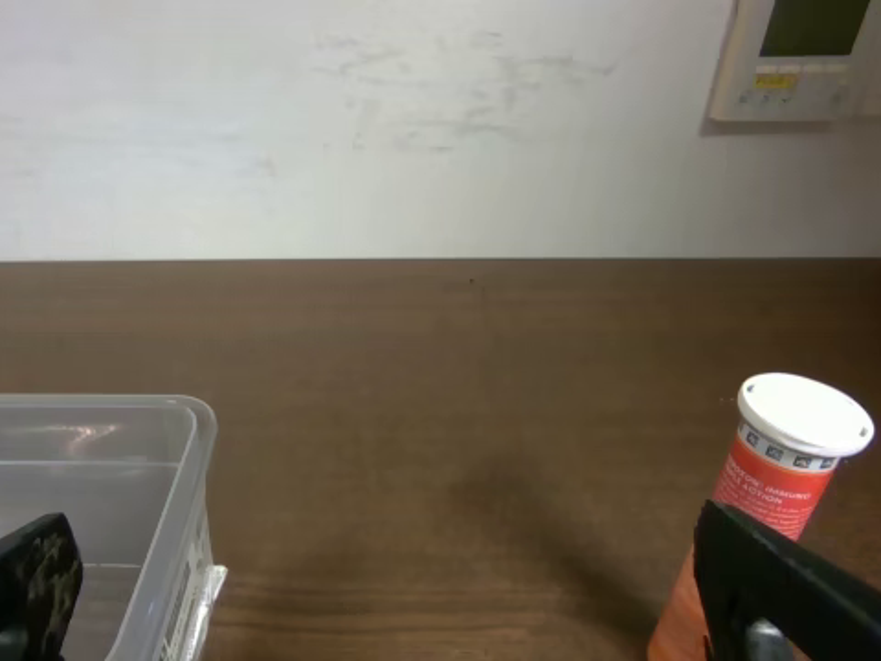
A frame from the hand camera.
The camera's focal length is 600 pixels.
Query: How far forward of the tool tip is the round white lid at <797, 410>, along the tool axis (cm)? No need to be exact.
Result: 8 cm.
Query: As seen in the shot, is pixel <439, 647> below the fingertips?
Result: Yes.
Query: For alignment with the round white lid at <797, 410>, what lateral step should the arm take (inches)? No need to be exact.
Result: For the round white lid at <797, 410>: 5 in right.
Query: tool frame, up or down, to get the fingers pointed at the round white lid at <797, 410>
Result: In gripper coordinates, the vertical direction toward the round white lid at <797, 410> is down.
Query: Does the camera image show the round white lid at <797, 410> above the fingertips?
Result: Yes.
